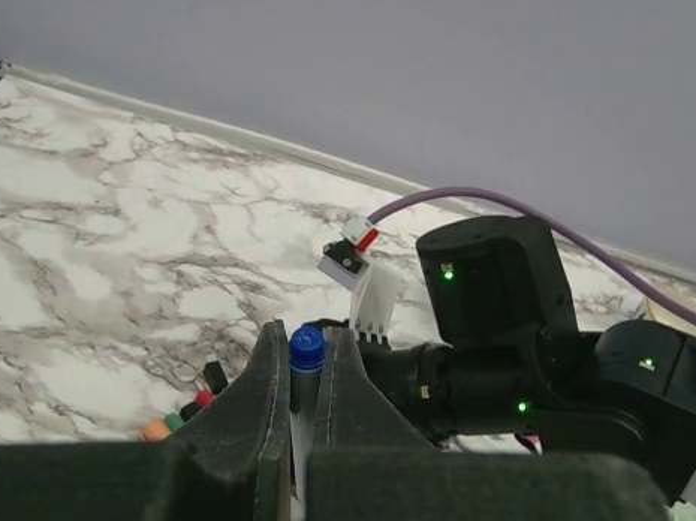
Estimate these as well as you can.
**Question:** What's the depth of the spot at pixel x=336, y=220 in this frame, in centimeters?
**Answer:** 67 centimeters

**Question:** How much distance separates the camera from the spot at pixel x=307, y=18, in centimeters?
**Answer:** 63 centimeters

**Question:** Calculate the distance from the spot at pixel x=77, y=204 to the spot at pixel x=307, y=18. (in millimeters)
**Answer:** 310 millimeters

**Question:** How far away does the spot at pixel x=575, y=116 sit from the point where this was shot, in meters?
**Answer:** 0.72 meters

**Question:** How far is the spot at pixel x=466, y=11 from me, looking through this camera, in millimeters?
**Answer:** 630 millimeters

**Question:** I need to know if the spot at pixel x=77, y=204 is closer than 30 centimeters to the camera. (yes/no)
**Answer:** no

